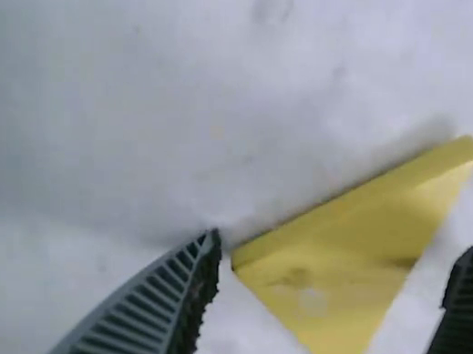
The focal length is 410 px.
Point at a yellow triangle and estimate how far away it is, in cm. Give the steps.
Position in the image: (327, 271)
Edge pixels: (282, 322), (472, 138)
Span in the image = sqrt((472 - 282)^2 + (322 - 138)^2) = 264 px
Physical span ≈ 7.2 cm
Depth = focal length * physical span / span in the image = 410 * 7.2 / 264 = 11.2 cm
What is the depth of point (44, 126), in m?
0.097
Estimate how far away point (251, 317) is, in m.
0.135
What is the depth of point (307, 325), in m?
0.126
